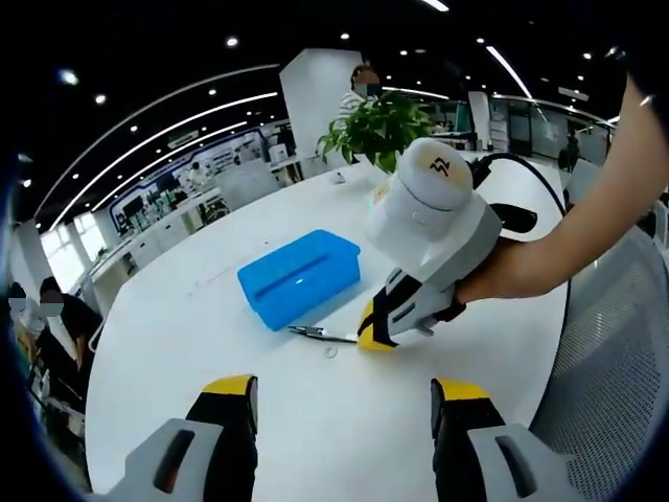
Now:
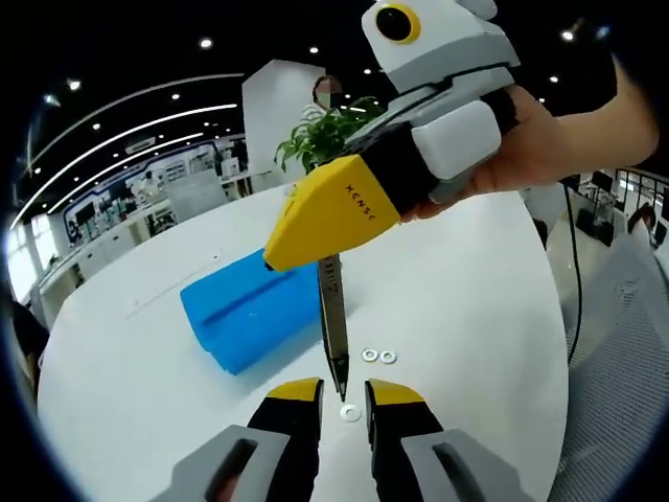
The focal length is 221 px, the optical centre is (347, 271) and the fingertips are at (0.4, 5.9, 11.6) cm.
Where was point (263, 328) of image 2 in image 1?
[302, 295]
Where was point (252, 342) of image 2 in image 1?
[293, 306]
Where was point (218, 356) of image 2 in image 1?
[266, 318]
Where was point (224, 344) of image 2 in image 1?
[271, 309]
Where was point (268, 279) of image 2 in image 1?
[311, 259]
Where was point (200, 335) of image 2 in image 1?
[254, 305]
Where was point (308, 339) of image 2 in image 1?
[343, 299]
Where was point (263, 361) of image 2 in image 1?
[302, 318]
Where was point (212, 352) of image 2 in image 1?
[261, 316]
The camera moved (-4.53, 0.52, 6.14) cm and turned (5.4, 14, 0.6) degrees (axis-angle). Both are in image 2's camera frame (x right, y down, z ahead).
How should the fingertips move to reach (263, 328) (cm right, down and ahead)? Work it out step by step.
Match in image 1: (302, 295)
Lens distortion: too large to triangulate
Estimated depth ≈ 18.8 cm
Right of the camera ≈ -7.7 cm
Down from the camera ≈ 5.3 cm
Offset = (right, down, depth) − fingertips = (-7.7, 5.3, 18.8) − (0.4, 5.9, 11.6) = (-8.1, -0.6, 7.2) cm
Would closing now pinch that exact spot? no
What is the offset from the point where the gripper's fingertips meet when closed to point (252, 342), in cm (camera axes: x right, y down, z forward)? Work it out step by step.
Match in image 1: (293, 306)
Lens distortion: too large to triangulate
Estimated depth ≈ 18.1 cm
Right of the camera ≈ -8.7 cm
Down from the camera ≈ 6.5 cm
Offset = (right, down, depth) − fingertips = (-8.7, 6.5, 18.1) − (0.4, 5.9, 11.6) = (-9.1, 0.6, 6.5) cm
Would closing now pinch that exact spot? no
